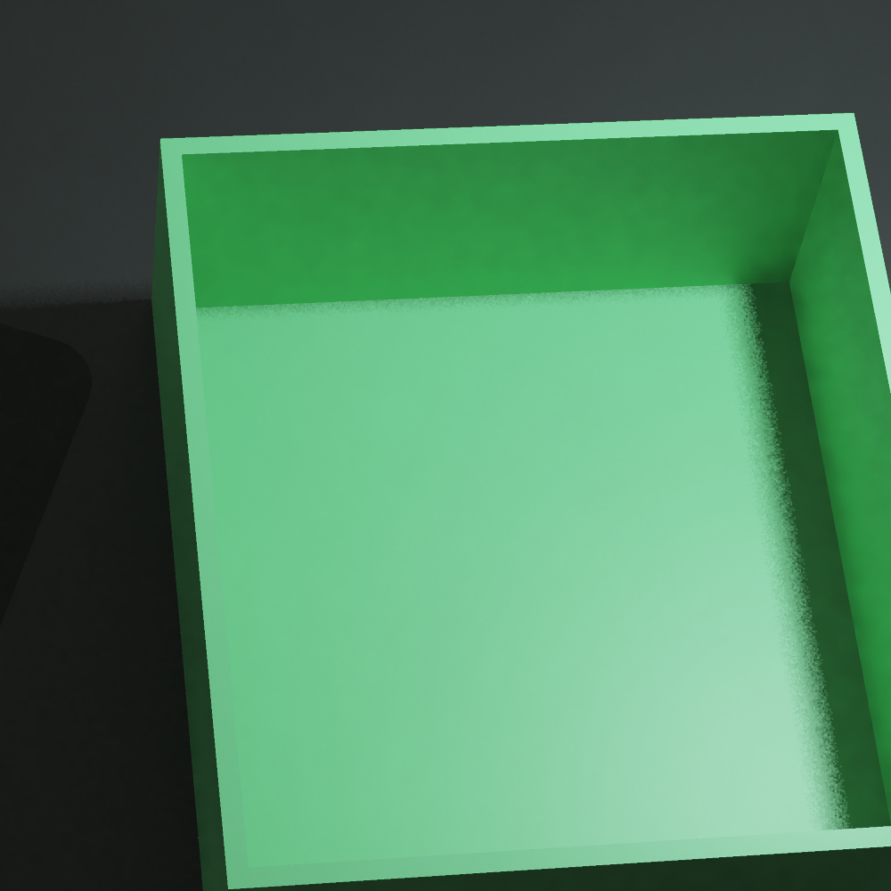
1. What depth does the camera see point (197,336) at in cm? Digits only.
109.3
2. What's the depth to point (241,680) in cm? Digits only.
113.4
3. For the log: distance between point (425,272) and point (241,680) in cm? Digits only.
15.1
